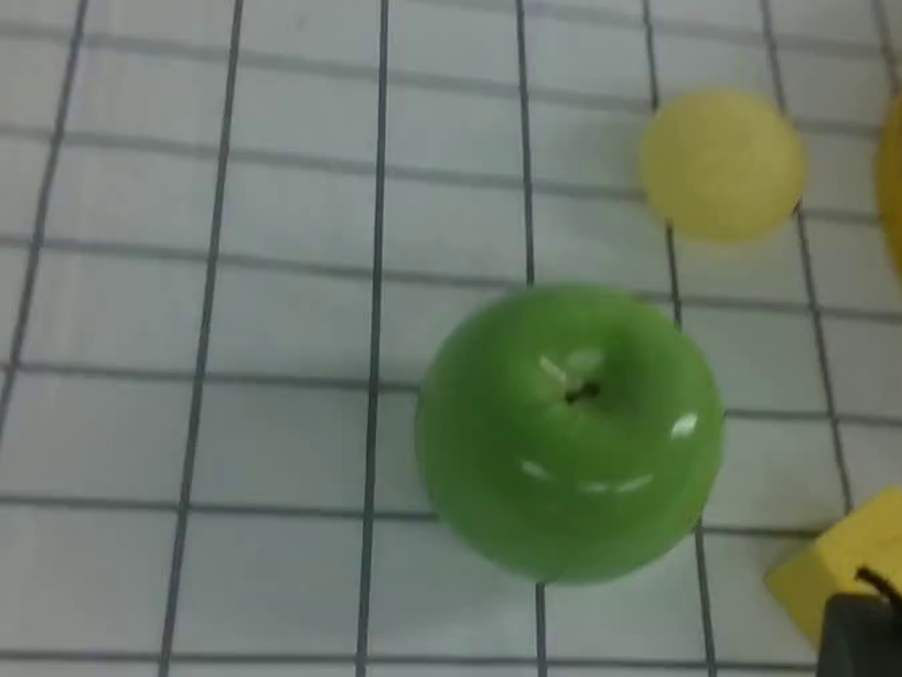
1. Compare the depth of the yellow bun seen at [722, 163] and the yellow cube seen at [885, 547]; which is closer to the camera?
yellow cube
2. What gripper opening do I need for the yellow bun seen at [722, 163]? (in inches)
2.1
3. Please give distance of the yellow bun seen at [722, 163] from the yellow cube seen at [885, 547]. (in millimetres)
130
